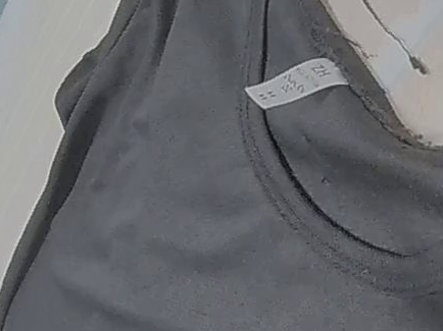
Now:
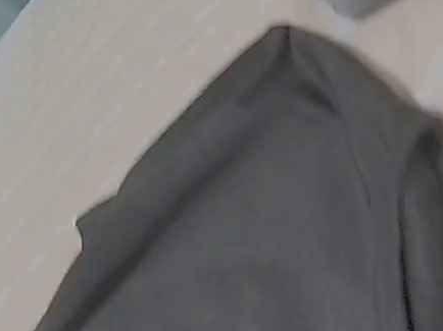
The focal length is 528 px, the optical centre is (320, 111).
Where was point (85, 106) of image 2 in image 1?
[73, 5]
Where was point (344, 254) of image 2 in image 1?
[219, 3]
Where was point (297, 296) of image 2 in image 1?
[192, 45]
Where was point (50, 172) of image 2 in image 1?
[50, 65]
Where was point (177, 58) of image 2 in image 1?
out of view
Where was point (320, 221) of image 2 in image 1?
out of view
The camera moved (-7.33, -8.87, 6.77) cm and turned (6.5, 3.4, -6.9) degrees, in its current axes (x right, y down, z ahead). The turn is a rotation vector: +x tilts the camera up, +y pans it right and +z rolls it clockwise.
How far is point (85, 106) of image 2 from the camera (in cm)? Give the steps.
Same point in image 1: (73, 5)
Lens distortion: too large to triangulate
Depth by eye ~ 50.5 cm
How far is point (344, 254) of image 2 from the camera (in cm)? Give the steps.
Same point in image 1: (219, 3)
Lens distortion: small
Corrected for the turn = (219, 3) rotated by (-6.5, -3.4, 6.9) degrees = (198, 50)
Disparity in y = 50 - 254 = -204 px
Pixels from centre = 50 - 111 = -61 px
Depth = (focal length * move down - pixels from centre * move ahead) / disparity = (528 * (-8.87) - (-61) * 6.77) / (-204) = (-4683.36 - (-412.97)) / (-204) = -4270.39 / (-204) = 20.9 cm
